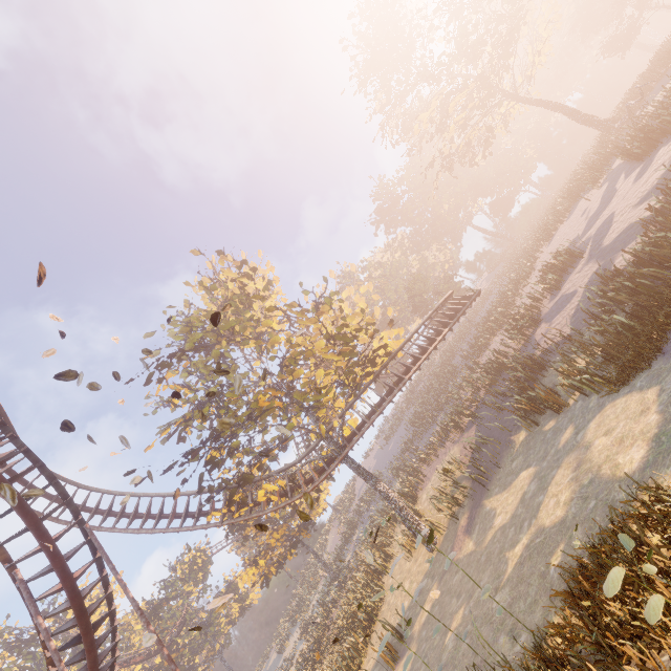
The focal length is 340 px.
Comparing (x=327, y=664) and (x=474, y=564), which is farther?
(x=327, y=664)

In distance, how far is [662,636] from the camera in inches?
140

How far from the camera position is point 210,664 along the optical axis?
46.5m

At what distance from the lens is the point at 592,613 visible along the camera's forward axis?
4.40m

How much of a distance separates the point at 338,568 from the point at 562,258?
39.9 meters

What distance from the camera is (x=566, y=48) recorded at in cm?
5112

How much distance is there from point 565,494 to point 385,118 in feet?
126

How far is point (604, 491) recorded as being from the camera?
6.69 meters

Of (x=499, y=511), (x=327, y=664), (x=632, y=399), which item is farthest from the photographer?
(x=327, y=664)

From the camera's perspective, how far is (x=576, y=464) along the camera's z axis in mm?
8711

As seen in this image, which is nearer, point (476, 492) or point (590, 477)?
point (590, 477)

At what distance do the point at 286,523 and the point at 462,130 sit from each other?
41189 mm

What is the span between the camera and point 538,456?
1214cm

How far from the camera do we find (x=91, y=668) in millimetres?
12992

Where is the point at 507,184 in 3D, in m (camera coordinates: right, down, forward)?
(33.00, -28.98, 64.19)

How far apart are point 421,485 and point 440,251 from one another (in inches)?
1979

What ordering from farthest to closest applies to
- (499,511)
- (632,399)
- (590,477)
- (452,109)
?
(452,109) → (499,511) → (632,399) → (590,477)

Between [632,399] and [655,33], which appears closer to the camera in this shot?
[632,399]

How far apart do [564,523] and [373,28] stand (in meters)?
41.3

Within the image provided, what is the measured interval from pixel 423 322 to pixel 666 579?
805 inches

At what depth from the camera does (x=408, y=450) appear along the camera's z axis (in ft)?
120

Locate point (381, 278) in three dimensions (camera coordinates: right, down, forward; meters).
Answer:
(9.01, -11.29, 66.31)

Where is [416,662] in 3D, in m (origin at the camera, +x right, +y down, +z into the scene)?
(2.63, 10.56, 10.85)
